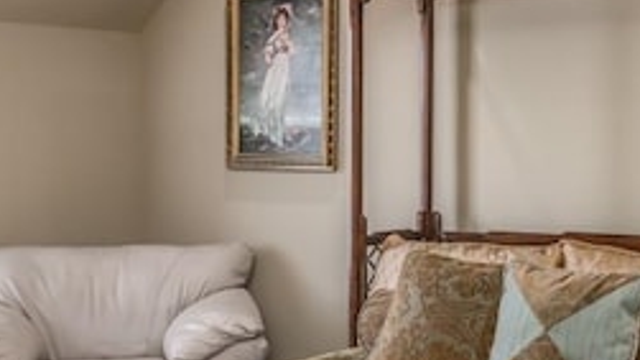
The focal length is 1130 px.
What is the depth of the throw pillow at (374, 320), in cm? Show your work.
Opposite edges: (384, 288), (361, 350)
Physical span ≈ 23.6 cm
Span in the image = √((384 − 361)² + (350 − 288)²) = 66 px
Depth = focal length × physical span / span in the image = 1130 × 23.6 / 66 = 404.1 cm
